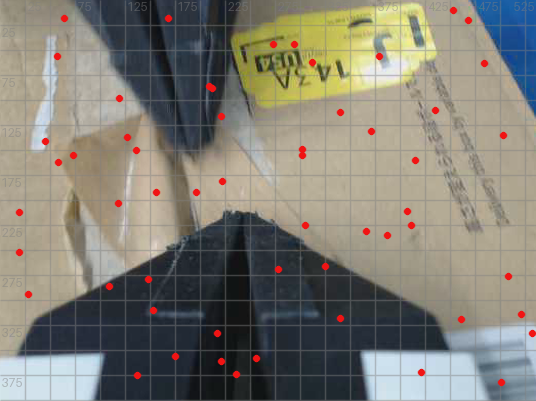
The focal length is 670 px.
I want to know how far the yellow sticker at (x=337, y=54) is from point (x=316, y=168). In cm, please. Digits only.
4.2
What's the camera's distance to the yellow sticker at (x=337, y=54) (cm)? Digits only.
20.0
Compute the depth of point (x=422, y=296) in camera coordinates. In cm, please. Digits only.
15.8
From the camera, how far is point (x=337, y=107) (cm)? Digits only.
19.0
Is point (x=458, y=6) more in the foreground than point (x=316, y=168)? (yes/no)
no
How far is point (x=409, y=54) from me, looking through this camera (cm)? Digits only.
20.0
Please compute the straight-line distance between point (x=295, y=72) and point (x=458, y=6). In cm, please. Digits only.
5.8
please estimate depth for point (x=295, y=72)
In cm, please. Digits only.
19.7
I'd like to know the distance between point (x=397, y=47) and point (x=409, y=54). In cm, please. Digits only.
0.4
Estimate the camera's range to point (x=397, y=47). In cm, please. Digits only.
20.1
